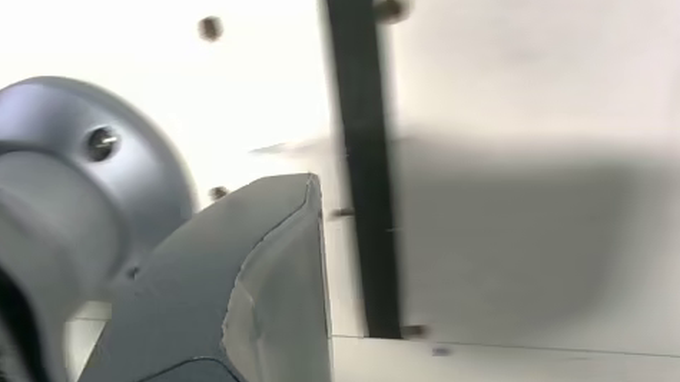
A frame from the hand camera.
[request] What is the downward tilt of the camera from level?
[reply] approximately 61°
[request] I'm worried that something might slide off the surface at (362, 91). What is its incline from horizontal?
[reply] approximately 1°
